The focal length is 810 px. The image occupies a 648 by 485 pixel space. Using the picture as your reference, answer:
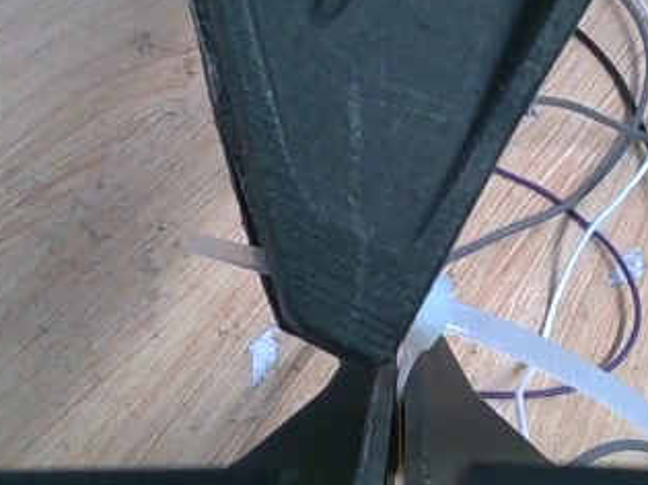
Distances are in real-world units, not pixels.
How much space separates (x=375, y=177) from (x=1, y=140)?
214 millimetres

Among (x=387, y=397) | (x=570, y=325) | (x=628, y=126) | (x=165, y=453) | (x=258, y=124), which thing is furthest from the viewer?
(x=628, y=126)

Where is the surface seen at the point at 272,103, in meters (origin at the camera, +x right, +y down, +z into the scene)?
(-0.005, -0.014, 0.081)

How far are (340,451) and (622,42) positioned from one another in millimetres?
267

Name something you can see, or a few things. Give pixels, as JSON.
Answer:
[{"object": "white zip tie", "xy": [583, 381]}]

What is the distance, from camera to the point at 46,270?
0.239 metres

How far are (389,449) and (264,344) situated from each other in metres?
0.140

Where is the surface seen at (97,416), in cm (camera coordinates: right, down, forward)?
(-5.8, 4.5, 21.4)

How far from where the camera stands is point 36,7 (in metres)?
0.302

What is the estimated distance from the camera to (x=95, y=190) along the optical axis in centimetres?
25.6

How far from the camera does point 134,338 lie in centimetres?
22.7

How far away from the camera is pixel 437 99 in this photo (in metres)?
0.083

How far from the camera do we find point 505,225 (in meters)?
0.254

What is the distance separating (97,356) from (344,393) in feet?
0.441

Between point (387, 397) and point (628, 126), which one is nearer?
point (387, 397)

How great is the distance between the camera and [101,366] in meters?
0.222

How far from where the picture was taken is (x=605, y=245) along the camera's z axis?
250 mm

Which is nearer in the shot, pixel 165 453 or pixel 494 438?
pixel 494 438
